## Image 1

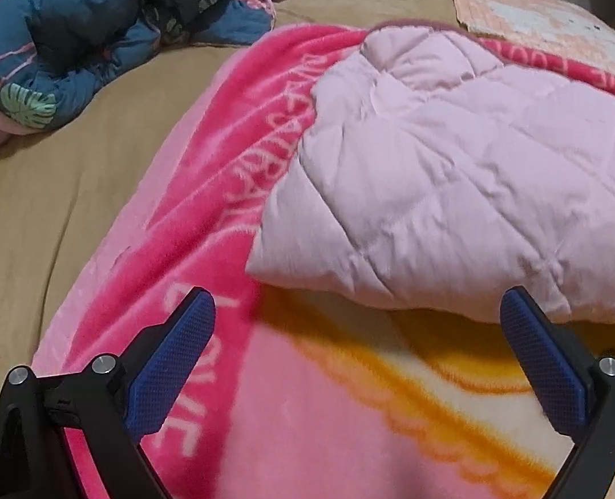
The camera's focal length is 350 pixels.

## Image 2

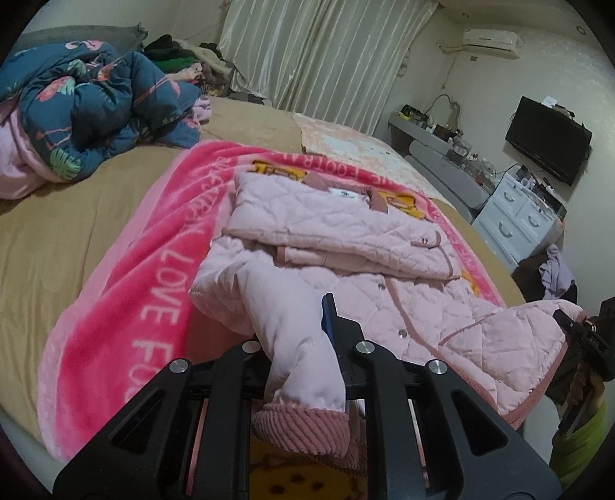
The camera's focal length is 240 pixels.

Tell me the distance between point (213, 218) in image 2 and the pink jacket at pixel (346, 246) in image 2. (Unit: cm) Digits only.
25.2
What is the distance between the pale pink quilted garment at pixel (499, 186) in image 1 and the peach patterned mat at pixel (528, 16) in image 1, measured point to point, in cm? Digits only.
100.1
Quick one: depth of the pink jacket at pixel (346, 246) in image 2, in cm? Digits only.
36.2
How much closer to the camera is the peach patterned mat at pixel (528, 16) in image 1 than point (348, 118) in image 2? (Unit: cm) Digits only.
189.2
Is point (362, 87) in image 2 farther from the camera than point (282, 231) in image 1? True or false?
True.
